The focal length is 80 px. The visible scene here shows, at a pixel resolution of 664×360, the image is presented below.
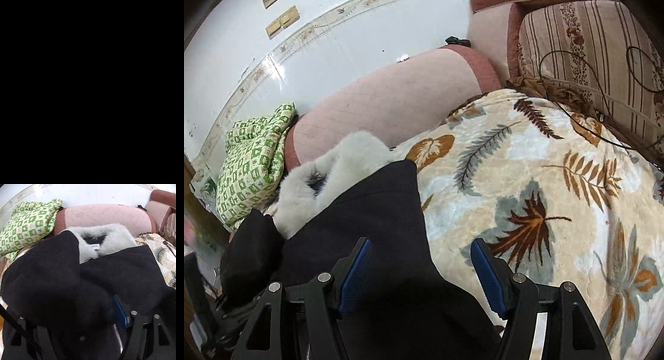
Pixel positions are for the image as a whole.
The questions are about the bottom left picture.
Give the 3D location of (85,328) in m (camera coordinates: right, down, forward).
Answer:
(-0.005, 0.106, 0.129)

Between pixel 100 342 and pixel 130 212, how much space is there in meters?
0.682

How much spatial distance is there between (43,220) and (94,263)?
1.090 feet

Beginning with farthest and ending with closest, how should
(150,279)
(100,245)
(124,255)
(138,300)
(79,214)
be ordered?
(79,214), (100,245), (124,255), (150,279), (138,300)

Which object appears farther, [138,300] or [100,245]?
[100,245]

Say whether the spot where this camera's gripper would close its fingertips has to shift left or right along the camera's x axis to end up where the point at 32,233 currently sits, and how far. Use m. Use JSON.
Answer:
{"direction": "left", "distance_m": 0.289}

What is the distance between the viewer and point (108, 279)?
0.596 feet

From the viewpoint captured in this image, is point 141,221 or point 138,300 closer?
point 138,300

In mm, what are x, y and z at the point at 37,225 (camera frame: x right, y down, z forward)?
(-247, -230, 303)

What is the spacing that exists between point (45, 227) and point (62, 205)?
39.1cm

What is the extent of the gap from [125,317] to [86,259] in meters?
0.208

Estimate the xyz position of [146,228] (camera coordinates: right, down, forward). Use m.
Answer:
(0.430, -0.329, 0.443)

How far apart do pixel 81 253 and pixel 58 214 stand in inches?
15.42

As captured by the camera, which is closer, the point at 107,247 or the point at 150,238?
the point at 107,247

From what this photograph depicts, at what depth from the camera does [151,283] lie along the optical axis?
6.56 inches

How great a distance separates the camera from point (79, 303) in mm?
150

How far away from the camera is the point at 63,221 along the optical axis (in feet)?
1.346

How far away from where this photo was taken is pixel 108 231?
0.307 m

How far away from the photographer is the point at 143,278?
0.175 meters

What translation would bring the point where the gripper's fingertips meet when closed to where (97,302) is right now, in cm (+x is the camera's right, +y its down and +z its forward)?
(1.6, 2.0, 2.5)

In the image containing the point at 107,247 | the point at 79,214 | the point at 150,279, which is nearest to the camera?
the point at 150,279

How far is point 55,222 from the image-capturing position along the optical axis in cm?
41.3

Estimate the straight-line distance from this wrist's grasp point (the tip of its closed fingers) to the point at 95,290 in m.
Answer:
0.041

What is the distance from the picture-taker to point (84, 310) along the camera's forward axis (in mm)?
144

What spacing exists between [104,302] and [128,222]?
523 millimetres

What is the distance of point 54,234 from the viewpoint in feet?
1.478

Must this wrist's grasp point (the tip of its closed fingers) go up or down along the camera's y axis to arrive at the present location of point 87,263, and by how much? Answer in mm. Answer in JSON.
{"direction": "up", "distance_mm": 61}
